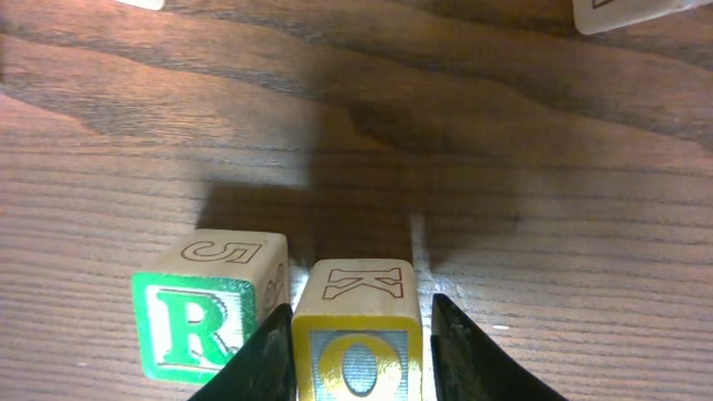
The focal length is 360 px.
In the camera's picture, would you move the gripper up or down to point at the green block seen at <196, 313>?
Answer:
up
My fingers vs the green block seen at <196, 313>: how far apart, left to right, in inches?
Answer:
1.4 to the left
